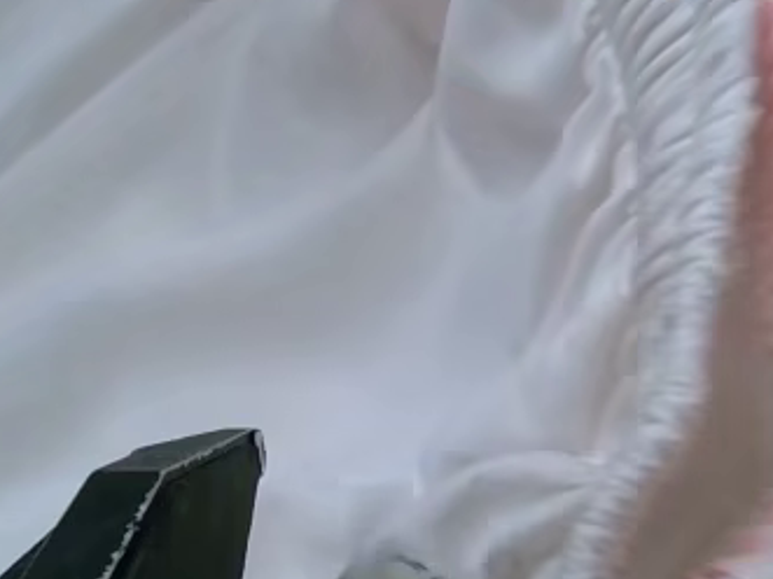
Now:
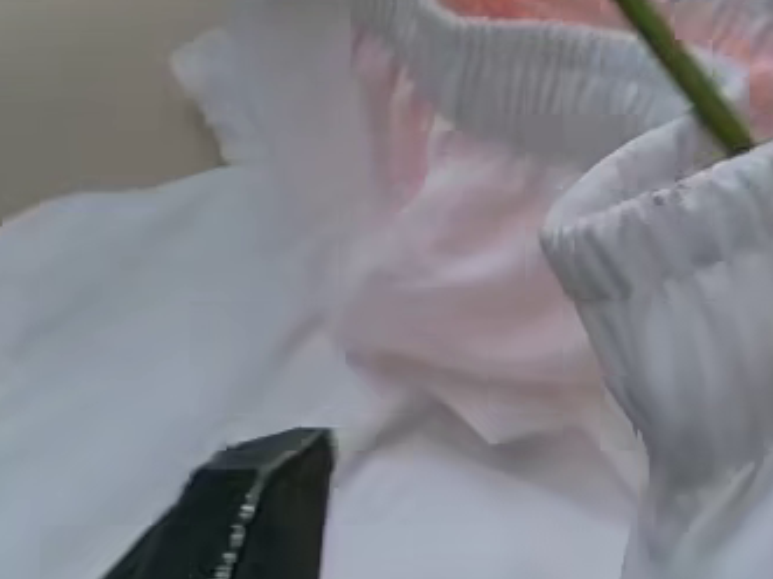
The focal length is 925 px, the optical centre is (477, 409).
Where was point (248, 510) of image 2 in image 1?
on the gripper
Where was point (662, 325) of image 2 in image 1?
moved
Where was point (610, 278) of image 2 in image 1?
moved
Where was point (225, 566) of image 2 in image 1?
on the gripper
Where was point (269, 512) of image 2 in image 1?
on the gripper
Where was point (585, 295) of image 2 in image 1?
moved
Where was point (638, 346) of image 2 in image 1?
moved
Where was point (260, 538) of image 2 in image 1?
on the gripper
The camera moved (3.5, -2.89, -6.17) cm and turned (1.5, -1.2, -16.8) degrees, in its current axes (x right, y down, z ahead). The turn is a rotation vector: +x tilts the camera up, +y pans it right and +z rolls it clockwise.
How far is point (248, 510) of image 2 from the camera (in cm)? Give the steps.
In image 1: it moves with the camera, so can't triangulate
Depth by eye ≈ 7.4 cm
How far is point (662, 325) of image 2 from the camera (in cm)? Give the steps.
In image 1: it moved, so can't triangulate
Depth by eye ≈ 7.9 cm
